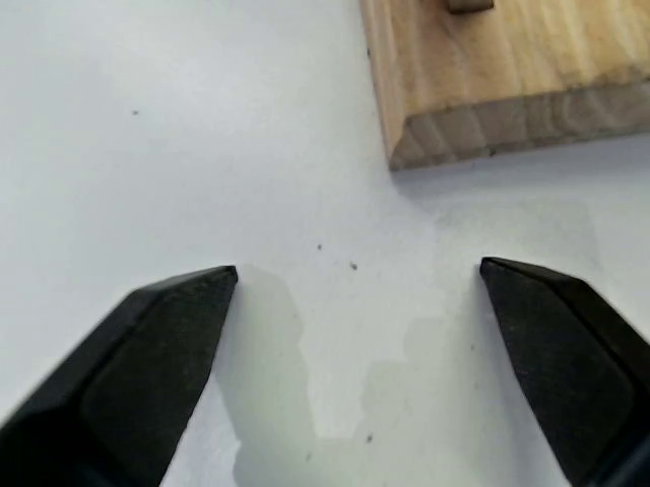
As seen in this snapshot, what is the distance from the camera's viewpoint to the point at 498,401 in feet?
0.307

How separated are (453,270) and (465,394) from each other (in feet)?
0.126

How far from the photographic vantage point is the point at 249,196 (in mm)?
110

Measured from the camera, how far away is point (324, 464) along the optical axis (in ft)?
0.299

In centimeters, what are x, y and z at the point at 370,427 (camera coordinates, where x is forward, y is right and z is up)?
(9.3, 1.0, -5.1)

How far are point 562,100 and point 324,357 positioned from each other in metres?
0.100

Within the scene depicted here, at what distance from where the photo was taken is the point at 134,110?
0.120 m

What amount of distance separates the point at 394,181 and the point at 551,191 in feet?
0.174

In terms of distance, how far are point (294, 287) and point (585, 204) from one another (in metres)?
0.102

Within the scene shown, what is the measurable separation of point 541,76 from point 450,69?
0.023 meters

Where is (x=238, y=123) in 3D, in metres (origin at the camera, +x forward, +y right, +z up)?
(0.115, -0.036, 0.051)

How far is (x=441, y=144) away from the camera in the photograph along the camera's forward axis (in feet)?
0.313

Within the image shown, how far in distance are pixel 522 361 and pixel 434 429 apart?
0.110 ft

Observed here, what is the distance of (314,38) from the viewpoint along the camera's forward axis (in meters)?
0.119

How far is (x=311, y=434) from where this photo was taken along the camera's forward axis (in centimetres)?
9.3

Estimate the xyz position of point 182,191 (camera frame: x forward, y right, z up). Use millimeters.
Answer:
(112, -56, 25)

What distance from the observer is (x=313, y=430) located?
93 mm

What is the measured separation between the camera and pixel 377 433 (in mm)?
93

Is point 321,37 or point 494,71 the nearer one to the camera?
point 494,71
